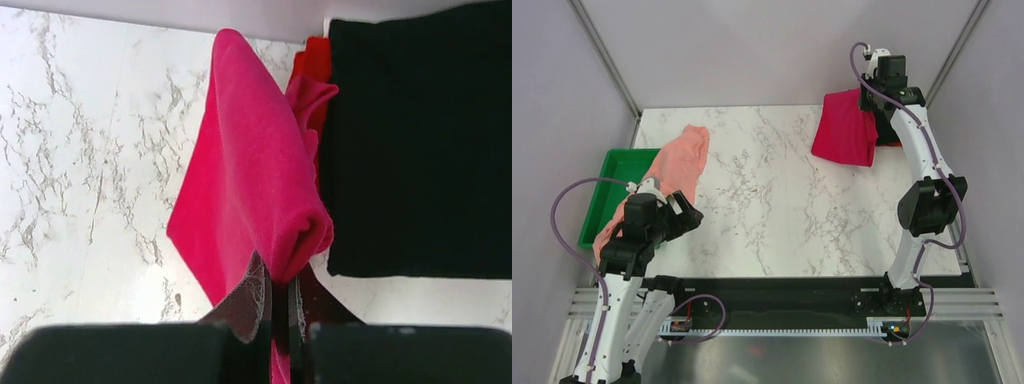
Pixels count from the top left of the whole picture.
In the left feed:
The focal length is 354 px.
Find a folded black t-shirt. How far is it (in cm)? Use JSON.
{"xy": [442, 147], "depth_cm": 32.2}
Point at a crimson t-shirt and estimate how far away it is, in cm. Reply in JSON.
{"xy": [248, 174], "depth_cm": 13.9}
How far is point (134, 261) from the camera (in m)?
0.400
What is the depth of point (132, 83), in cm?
42.0
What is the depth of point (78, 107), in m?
0.416
